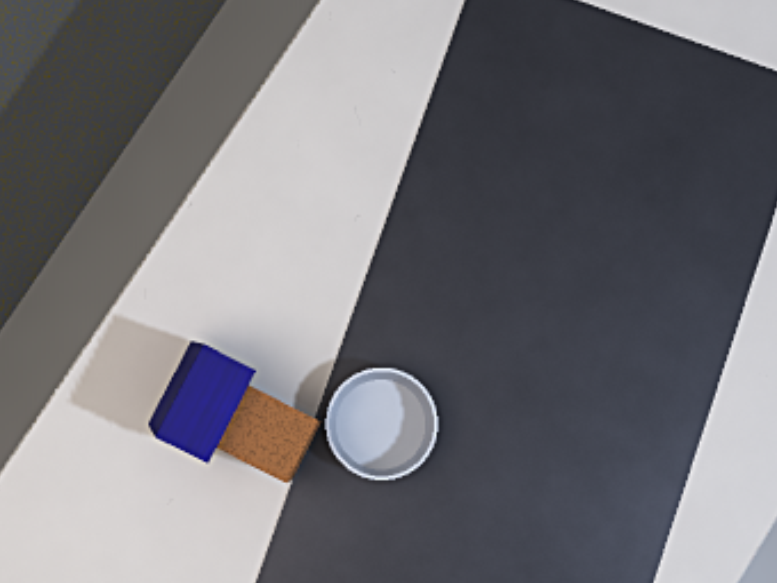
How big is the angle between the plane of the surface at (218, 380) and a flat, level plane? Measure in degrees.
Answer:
13 degrees
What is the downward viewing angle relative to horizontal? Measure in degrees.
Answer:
83 degrees
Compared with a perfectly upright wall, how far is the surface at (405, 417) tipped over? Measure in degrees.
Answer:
90 degrees
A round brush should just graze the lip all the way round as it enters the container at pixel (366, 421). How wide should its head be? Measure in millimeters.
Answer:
75 mm
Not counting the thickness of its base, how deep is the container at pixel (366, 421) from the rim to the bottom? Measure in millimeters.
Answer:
33 mm
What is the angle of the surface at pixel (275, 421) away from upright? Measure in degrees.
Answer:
90 degrees
